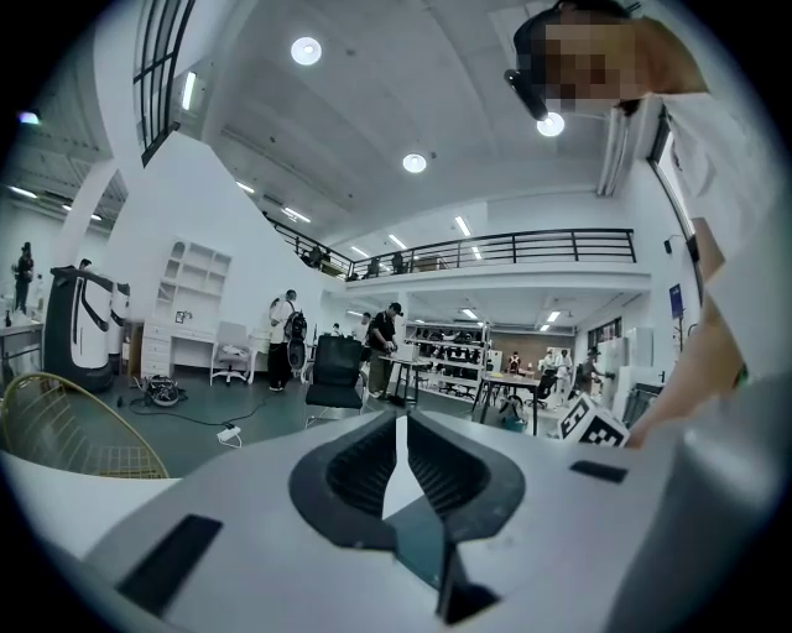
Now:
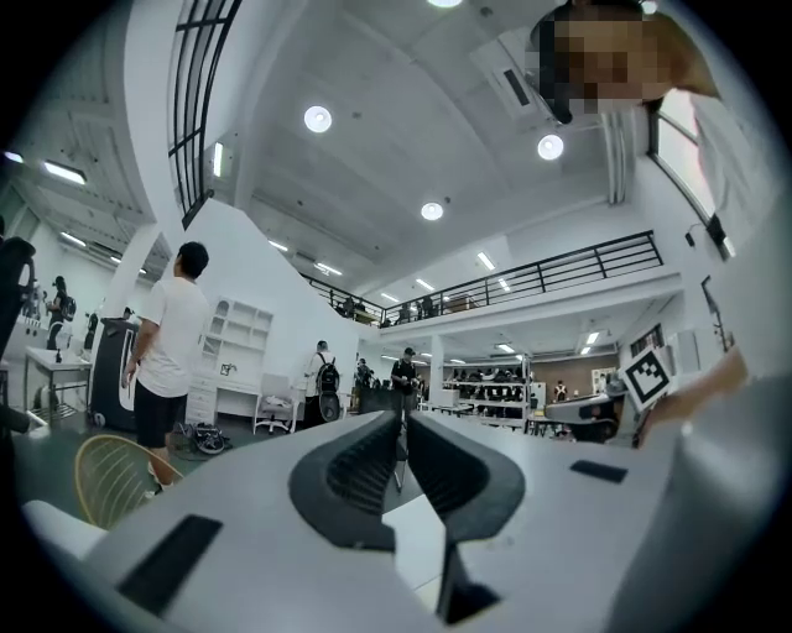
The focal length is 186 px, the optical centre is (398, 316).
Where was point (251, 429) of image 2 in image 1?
[208, 381]
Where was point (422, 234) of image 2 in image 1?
[401, 186]
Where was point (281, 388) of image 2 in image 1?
[239, 337]
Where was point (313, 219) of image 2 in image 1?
[285, 159]
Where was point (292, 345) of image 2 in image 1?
[251, 292]
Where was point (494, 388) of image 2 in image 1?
[453, 350]
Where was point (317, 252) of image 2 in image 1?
[285, 196]
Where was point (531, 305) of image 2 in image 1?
[500, 274]
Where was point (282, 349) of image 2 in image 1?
[240, 295]
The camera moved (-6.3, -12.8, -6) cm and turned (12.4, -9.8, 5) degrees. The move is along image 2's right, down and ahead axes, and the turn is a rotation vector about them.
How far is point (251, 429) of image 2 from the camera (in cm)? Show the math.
In image 1: (208, 381)
Lens distortion: too large to triangulate
Depth by eye: about 213.8 cm
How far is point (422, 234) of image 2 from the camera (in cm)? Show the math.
In image 1: (401, 186)
Lens distortion: too large to triangulate
Depth by eye: about 634.3 cm
